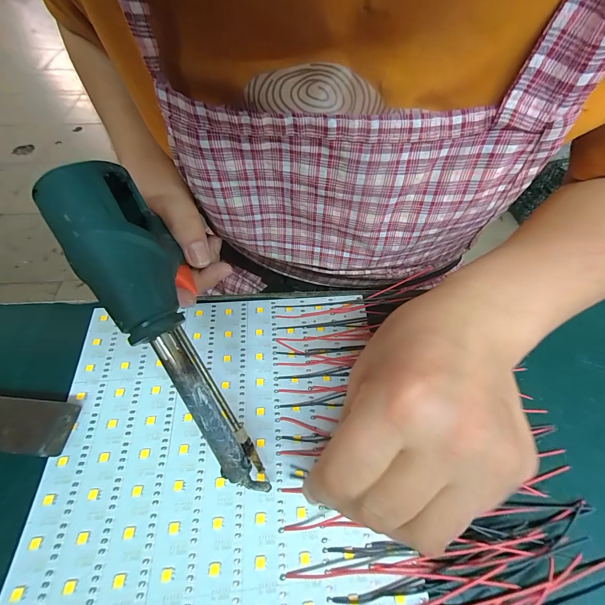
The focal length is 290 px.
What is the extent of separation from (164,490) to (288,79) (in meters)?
0.241

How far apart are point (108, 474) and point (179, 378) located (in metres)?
0.093

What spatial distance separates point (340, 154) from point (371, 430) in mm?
138

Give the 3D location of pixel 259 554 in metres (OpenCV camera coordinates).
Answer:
(-0.023, 0.136, 0.156)

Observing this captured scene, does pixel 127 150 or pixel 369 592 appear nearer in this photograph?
pixel 369 592

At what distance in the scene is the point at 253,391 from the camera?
0.201 meters

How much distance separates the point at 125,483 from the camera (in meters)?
0.170

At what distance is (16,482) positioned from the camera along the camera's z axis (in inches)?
6.61

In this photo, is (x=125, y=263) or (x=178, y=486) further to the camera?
(x=178, y=486)

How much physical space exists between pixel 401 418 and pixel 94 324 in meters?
0.228

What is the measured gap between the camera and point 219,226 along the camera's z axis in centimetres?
20.9

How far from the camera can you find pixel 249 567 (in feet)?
0.500

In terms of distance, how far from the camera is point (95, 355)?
208 mm

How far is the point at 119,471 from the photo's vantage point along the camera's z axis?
0.173m

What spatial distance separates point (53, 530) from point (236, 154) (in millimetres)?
229

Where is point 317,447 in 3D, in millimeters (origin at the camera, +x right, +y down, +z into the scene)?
(9, 93, 184)

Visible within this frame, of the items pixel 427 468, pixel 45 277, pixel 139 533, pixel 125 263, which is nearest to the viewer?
pixel 427 468

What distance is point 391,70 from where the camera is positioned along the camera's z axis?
0.143 meters

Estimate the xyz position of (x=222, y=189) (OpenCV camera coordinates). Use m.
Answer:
(-0.049, -0.070, 0.178)

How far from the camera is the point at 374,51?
14.1cm

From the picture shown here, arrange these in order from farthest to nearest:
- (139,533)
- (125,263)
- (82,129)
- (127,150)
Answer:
(82,129) > (127,150) > (139,533) > (125,263)

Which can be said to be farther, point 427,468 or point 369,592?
point 369,592

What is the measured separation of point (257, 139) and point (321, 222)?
6.6 centimetres
